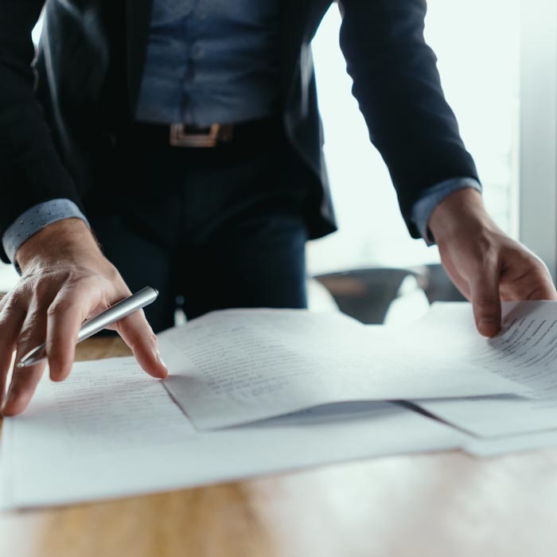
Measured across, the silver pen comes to 11 millimeters.
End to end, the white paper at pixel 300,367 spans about 287 millimeters.
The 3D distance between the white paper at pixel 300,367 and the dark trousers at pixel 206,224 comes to 439 millimeters.
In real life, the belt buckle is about 75 millimeters long.
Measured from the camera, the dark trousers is 1113 millimeters away.
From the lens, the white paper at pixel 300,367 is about 710 millimeters away.
